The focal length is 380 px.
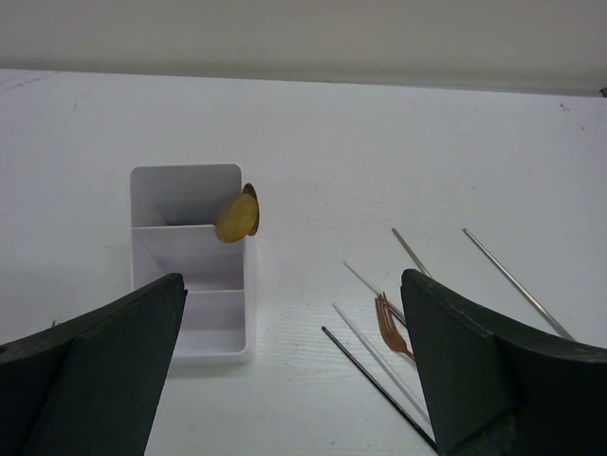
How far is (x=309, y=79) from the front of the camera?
56.4cm

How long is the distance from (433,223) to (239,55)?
35.3cm

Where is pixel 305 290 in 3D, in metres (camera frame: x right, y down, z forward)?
(0.001, 0.064, 0.405)

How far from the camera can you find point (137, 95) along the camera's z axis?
0.522 meters

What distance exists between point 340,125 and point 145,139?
0.850 ft

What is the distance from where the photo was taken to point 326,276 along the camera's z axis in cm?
41.2

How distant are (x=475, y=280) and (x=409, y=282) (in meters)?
0.317

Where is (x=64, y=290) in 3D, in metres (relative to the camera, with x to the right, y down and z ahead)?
(-0.258, 0.064, 0.399)

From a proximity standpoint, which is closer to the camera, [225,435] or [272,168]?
[225,435]

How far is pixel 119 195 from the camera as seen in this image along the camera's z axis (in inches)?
17.77

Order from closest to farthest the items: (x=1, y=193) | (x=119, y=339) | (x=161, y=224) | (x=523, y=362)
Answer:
(x=523, y=362) < (x=119, y=339) < (x=161, y=224) < (x=1, y=193)

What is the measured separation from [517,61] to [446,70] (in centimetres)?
9.7

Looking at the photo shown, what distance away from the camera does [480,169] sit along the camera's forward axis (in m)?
0.480

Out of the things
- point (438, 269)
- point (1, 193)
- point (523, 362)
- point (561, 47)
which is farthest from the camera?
point (561, 47)

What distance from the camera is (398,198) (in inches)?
18.05

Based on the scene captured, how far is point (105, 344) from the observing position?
0.297ft

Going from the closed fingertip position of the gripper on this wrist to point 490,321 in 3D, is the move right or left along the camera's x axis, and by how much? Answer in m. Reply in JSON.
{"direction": "right", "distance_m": 0.050}

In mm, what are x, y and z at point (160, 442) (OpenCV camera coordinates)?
(-132, 193, 338)

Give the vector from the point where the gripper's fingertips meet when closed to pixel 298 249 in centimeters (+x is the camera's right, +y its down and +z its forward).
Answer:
(-0.3, 0.2, 27.7)

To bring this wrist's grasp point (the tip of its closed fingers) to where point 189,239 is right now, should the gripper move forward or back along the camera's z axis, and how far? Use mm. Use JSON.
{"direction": "forward", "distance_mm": 177}

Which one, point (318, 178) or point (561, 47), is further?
point (561, 47)

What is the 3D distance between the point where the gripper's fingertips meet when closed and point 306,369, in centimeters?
24.9

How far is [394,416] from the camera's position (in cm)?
35.2

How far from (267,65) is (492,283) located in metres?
0.419

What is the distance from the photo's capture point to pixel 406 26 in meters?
0.480

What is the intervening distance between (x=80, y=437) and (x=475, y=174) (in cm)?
49.2

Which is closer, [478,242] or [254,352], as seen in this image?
[254,352]
